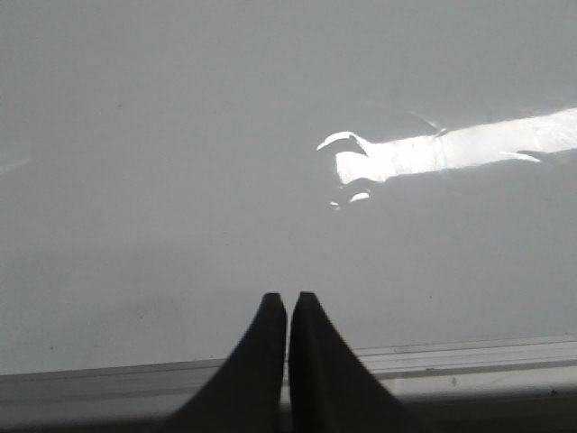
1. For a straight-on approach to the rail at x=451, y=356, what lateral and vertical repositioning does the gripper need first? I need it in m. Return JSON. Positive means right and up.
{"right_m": 0.062, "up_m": -0.043}
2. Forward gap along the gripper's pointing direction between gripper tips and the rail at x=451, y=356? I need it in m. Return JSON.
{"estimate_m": 0.039}
